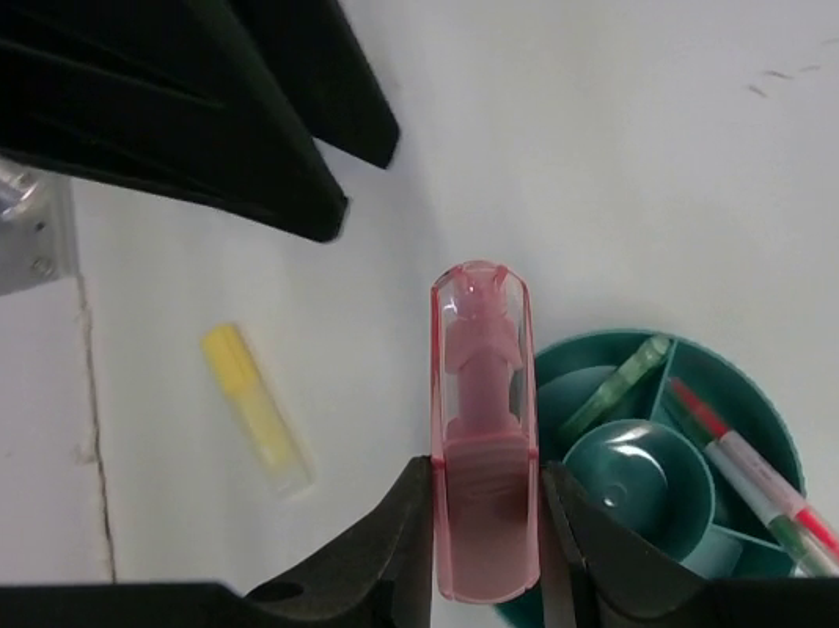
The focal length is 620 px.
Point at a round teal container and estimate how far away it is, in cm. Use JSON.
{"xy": [662, 490], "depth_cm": 26.3}
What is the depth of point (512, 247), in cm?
38.6
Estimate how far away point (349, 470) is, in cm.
37.2
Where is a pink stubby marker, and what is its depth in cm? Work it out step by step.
Location: (483, 361)
Edges: (432, 431), (536, 431)
Apparent size = 536 - 432 = 104 px
Actual size ≈ 2.3 cm
Distance from the camera = focal length * actual size / apparent size = 620 * 2.3 / 104 = 13.7 cm
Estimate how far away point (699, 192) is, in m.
0.381
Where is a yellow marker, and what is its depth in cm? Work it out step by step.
Location: (231, 361)
Edges: (214, 328), (296, 492)
Apparent size = sqrt((296 - 214)^2 + (492 - 328)^2) = 183 px
Actual size ≈ 11.8 cm
Distance from the camera = focal length * actual size / apparent size = 620 * 11.8 / 183 = 40.0 cm
